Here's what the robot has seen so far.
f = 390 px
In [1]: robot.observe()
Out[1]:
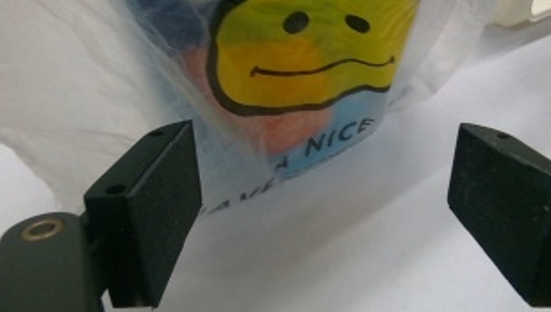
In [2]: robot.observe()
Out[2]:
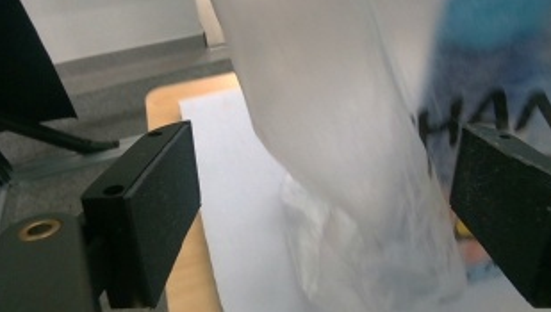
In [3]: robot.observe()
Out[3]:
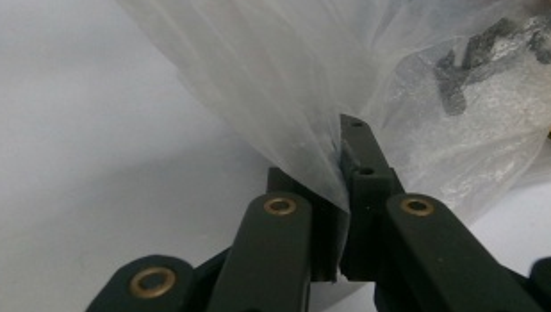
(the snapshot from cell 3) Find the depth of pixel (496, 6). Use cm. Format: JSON {"value_cm": 14.4}
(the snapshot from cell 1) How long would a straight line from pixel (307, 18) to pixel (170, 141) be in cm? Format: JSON {"value_cm": 10.0}
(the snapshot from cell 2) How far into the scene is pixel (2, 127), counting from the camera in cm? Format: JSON {"value_cm": 119.1}
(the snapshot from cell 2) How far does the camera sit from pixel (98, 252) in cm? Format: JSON {"value_cm": 7.5}
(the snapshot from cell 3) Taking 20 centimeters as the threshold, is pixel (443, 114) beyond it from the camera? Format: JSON {"value": false}
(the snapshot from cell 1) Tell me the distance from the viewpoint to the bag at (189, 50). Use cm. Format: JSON {"value_cm": 16.0}
